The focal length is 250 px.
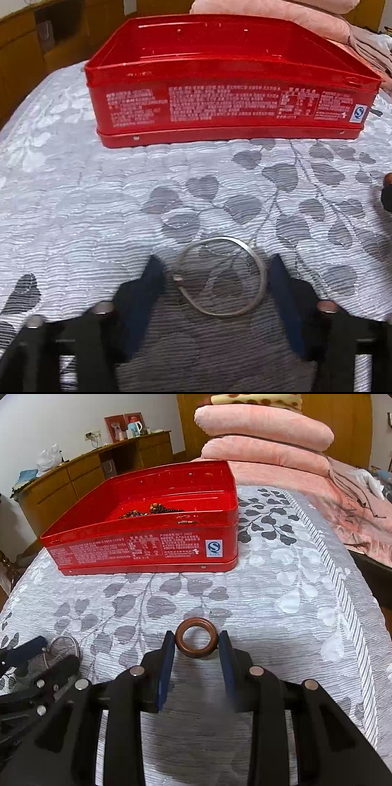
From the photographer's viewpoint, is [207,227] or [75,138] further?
[75,138]

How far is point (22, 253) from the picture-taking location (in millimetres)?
125

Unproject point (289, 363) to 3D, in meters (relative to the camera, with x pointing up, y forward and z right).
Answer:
(-0.079, 0.089, 0.042)

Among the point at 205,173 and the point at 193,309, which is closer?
the point at 193,309

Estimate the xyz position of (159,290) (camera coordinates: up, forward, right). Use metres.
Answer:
(-0.043, 0.107, -0.018)

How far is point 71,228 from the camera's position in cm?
13.8

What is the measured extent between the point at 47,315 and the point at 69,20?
7.757 ft

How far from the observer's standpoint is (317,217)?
0.143 meters

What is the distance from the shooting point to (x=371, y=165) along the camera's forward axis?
17.4cm

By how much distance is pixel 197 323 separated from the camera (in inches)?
4.12

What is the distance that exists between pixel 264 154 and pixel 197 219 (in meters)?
0.078

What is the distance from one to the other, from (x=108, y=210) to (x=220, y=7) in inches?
35.36

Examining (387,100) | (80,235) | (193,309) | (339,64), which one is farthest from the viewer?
(387,100)

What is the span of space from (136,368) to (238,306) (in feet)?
0.191

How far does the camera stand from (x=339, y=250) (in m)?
0.127

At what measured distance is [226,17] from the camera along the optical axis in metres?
0.286

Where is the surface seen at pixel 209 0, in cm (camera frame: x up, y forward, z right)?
(72.2, 69.5, 3.5)

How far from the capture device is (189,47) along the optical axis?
319 mm

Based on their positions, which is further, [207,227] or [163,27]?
[163,27]

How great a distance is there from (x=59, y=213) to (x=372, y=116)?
0.335 metres

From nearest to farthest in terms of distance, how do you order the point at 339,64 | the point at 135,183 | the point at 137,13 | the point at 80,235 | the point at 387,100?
1. the point at 80,235
2. the point at 135,183
3. the point at 339,64
4. the point at 387,100
5. the point at 137,13

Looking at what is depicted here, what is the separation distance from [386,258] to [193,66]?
6.96 inches

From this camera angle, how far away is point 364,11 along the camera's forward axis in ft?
6.214
